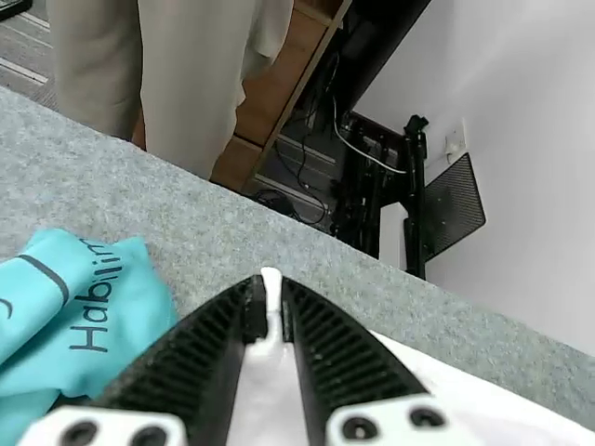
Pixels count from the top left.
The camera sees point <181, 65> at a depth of 48.3 centimeters.
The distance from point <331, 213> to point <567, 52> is 62.3 centimeters.
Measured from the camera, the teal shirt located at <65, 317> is 21.4 centimeters away.
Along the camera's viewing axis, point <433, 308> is 36.0 centimeters out.
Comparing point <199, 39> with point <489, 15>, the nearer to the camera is point <199, 39>.
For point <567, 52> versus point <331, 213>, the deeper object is point <331, 213>.
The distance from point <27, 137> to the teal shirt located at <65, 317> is 18.0 centimeters.
